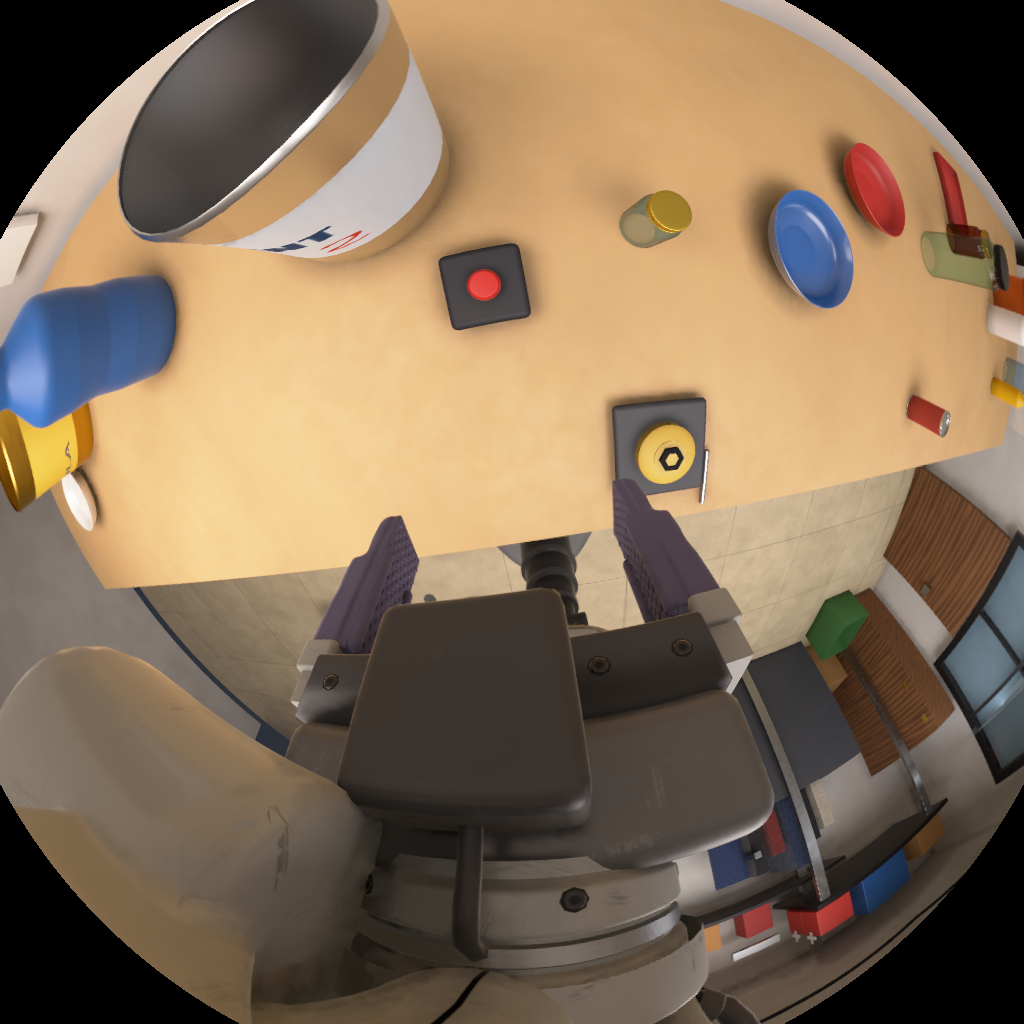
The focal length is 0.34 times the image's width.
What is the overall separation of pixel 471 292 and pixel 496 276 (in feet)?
0.105

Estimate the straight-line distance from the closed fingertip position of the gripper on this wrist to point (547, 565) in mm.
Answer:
773

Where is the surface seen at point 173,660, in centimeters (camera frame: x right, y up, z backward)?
(-354.1, -155.4, -218.0)

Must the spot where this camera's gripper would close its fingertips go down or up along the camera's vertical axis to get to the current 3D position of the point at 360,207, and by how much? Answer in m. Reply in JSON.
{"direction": "up", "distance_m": 0.258}

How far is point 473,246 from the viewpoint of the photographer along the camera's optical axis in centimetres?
32.6

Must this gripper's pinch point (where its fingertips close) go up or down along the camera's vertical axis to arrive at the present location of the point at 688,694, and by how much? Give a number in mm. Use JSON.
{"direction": "down", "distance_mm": 29}

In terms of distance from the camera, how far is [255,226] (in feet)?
0.444

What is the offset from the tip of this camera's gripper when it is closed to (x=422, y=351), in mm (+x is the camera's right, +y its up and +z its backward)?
(-110, 204, -235)

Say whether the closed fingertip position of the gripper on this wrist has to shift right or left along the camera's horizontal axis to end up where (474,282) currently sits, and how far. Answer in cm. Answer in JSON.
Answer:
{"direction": "left", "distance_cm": 3.8}

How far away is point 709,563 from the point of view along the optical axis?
5.595ft

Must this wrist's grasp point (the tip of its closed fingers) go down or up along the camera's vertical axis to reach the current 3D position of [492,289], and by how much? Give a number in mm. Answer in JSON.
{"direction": "up", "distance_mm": 241}

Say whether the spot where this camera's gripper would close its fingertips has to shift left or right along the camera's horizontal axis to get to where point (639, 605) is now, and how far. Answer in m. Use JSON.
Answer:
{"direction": "right", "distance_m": 0.047}

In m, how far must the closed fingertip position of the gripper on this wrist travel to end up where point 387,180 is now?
0.293

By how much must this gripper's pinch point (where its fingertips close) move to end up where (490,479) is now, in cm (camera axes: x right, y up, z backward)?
(-2.9, 5.1, -33.0)

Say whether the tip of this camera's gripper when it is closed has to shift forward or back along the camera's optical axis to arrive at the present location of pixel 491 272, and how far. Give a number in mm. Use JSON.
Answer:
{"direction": "forward", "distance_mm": 151}

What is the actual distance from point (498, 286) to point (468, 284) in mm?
32

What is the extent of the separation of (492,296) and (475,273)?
3.2cm

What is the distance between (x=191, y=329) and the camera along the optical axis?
1.084 ft

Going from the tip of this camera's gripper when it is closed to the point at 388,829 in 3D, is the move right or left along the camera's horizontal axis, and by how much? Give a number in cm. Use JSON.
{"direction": "left", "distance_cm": 1.9}

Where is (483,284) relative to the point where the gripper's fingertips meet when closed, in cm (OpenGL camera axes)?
(-2.9, 24.6, -15.7)
